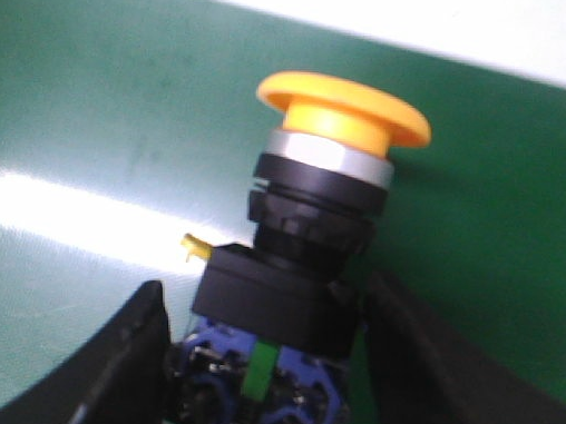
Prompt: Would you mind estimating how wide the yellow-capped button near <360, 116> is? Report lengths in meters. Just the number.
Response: 0.012

